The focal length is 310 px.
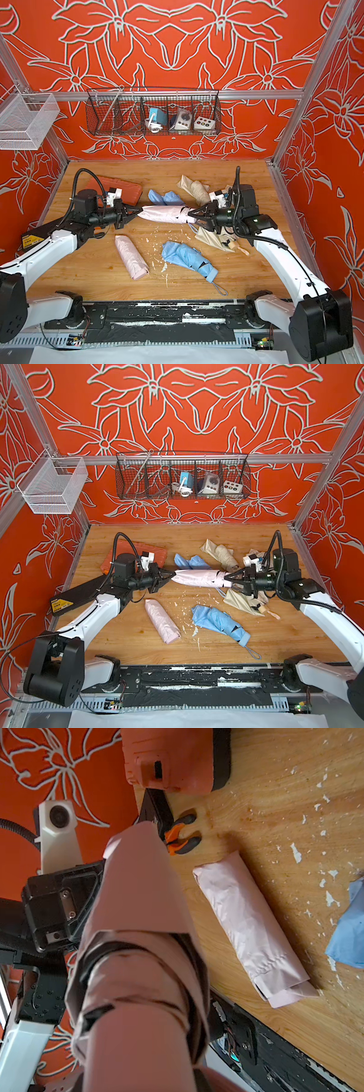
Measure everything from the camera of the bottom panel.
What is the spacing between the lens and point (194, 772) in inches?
14.74

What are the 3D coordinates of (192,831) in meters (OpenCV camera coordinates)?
(0.014, -0.122, 0.517)

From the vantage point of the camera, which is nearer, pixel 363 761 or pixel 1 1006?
pixel 363 761

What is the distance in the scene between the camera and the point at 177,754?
1.267ft

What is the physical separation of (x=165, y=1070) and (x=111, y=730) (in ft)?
2.68

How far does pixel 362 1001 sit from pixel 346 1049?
63 mm

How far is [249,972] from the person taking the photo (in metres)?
0.37

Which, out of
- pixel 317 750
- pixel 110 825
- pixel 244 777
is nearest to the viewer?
pixel 317 750

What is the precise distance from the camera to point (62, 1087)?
45.5 centimetres

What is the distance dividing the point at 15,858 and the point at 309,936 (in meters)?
0.63

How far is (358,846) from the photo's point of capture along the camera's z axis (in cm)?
27.2

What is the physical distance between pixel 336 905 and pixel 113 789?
0.62m

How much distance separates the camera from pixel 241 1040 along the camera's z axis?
0.53 m

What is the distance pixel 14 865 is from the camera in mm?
675

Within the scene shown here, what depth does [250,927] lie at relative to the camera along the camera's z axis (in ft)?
1.19

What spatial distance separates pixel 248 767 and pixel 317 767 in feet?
0.31

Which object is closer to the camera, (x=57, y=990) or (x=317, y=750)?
(x=317, y=750)

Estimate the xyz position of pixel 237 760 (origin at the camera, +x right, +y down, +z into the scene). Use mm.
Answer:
(63, -164, 375)

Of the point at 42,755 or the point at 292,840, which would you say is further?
the point at 42,755

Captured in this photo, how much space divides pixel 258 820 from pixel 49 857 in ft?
0.78

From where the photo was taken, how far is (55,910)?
0.29 meters

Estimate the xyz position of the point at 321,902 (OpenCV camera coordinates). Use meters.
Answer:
(0.133, -0.006, 0.319)

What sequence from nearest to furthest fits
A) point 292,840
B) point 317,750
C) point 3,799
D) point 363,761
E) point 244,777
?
1. point 363,761
2. point 317,750
3. point 292,840
4. point 244,777
5. point 3,799
